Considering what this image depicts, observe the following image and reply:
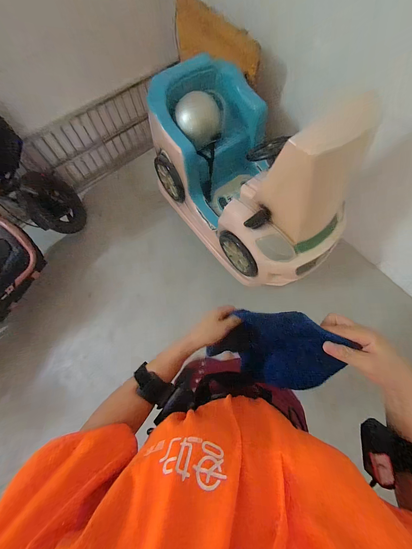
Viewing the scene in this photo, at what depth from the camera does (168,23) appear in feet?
4.468

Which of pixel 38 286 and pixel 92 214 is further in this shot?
pixel 92 214

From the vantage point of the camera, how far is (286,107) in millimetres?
1251

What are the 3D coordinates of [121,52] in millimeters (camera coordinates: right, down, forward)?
(-532, -1397, 1335)

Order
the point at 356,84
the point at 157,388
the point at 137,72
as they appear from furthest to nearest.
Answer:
1. the point at 137,72
2. the point at 356,84
3. the point at 157,388

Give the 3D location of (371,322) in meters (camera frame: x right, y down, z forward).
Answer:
(1.015, 0.297, 1.301)

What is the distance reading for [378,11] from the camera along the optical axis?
846mm

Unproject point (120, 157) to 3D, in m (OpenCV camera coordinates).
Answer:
(-0.658, -0.898, 1.627)

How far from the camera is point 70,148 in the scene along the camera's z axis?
1385 millimetres

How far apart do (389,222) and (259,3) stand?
4.749 feet

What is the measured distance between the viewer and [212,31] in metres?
1.018

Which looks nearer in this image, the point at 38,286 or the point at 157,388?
the point at 157,388

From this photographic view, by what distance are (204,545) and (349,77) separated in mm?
1631

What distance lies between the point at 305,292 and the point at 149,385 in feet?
4.981

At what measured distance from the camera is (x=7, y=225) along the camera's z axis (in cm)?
104.6

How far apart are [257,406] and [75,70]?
6.083 ft

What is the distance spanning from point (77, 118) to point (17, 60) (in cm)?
33.2

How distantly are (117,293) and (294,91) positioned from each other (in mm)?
1630

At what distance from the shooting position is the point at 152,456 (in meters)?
0.194

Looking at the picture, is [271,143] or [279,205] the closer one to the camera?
[279,205]

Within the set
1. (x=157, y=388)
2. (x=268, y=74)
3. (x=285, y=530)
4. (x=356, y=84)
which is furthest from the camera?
(x=268, y=74)

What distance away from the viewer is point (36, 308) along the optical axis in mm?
1343

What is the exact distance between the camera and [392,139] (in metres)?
1.046
